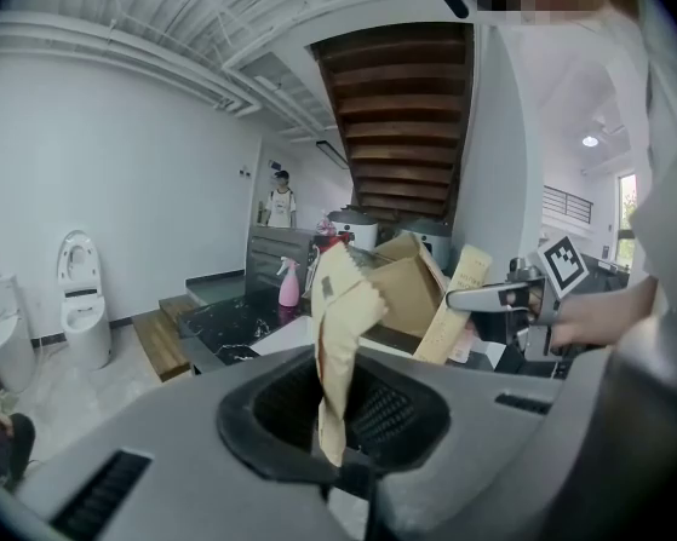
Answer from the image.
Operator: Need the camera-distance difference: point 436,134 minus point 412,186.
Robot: Roughly -0.9 meters
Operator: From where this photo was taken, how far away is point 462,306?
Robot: Roughly 0.2 meters
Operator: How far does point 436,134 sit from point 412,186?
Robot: Roughly 0.9 meters
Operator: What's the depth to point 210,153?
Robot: Roughly 1.7 meters
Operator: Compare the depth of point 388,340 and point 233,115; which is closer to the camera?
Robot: Point 388,340
